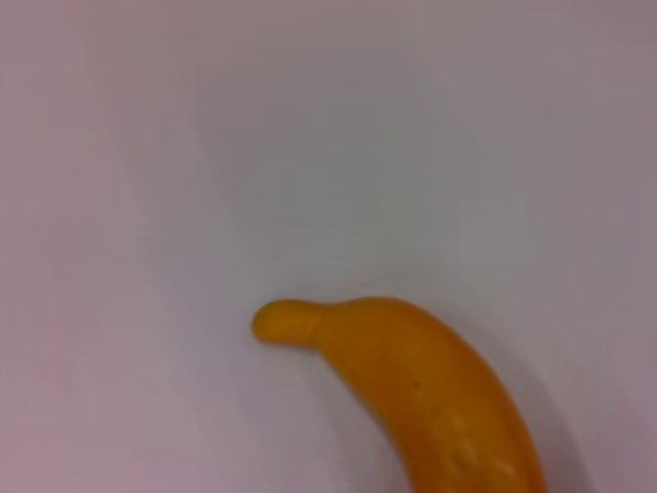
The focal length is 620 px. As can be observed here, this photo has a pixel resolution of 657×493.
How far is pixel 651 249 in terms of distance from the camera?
21.7 centimetres

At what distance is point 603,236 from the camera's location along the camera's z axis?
8.73 inches

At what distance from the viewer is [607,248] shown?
0.220 m

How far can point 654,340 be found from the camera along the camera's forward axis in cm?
20.7

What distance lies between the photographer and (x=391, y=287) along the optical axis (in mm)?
229

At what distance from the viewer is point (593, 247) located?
0.725 ft
